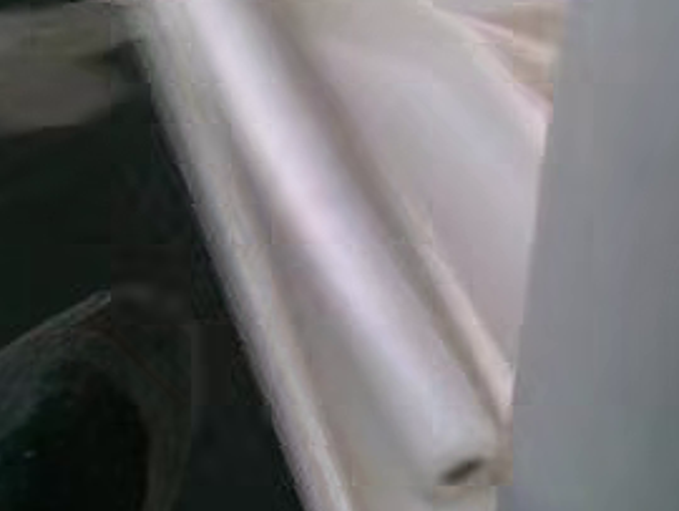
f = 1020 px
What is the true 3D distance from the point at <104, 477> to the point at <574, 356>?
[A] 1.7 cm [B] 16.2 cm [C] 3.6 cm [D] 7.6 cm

C

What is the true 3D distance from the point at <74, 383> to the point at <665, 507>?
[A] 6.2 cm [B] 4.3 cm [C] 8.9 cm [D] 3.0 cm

B

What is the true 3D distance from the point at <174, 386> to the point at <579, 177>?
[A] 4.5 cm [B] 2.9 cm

A

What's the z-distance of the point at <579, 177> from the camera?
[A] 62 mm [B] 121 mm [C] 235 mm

A

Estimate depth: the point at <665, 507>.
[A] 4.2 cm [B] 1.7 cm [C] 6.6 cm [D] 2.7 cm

C

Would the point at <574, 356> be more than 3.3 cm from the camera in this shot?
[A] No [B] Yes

B

